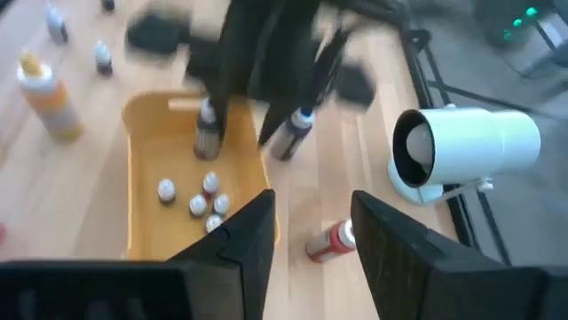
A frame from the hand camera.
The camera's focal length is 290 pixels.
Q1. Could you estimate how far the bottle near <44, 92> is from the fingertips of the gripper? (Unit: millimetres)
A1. 308 mm

